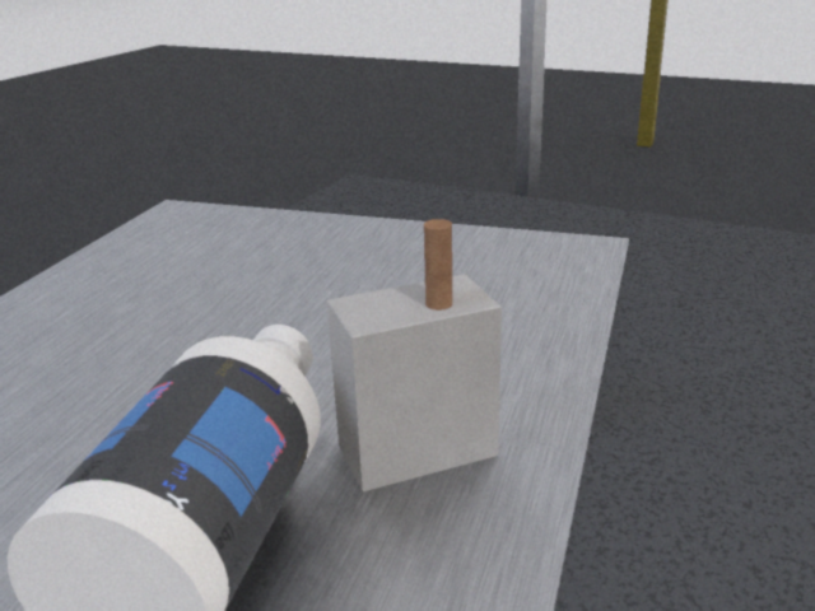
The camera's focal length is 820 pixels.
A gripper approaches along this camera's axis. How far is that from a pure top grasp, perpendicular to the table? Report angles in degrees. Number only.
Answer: 63
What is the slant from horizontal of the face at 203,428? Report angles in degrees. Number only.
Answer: 24
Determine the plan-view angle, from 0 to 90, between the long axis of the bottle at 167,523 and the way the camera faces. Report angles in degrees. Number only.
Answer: 14
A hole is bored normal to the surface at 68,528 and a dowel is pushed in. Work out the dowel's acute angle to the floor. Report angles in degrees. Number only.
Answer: 0
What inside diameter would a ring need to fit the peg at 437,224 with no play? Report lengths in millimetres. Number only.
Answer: 11
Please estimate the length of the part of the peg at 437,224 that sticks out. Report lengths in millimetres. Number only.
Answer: 36
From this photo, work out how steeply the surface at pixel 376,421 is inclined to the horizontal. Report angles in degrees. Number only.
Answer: 90
